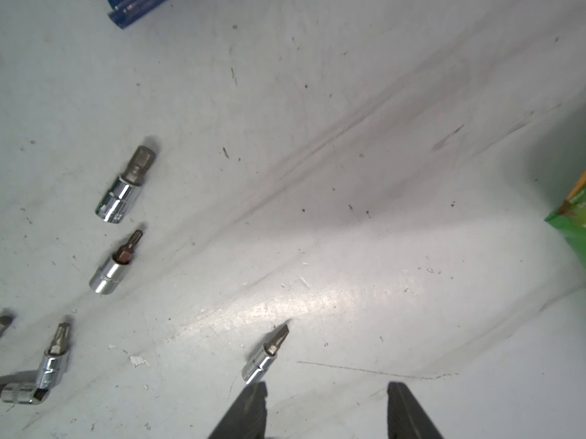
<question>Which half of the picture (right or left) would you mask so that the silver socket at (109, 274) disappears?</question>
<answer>left</answer>
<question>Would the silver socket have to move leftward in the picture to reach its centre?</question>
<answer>no</answer>
